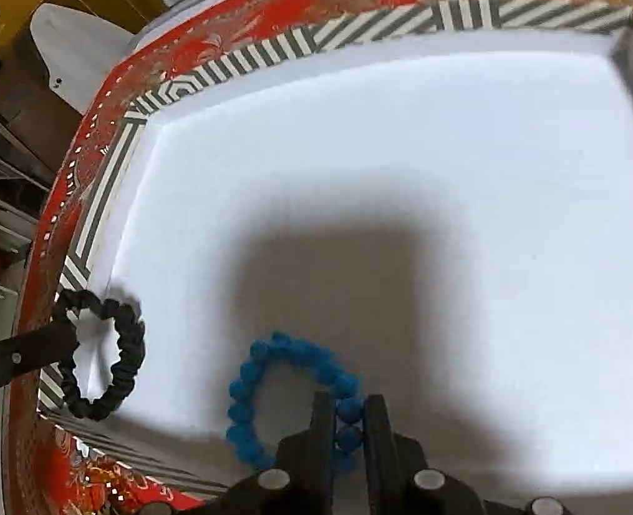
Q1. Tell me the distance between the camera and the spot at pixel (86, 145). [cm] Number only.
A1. 36.0

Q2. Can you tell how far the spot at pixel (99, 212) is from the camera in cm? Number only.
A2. 22.9

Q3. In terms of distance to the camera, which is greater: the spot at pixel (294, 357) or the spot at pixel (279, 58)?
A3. spot at pixel (279, 58)

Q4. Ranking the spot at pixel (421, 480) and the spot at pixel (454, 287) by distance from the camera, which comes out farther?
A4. spot at pixel (454, 287)

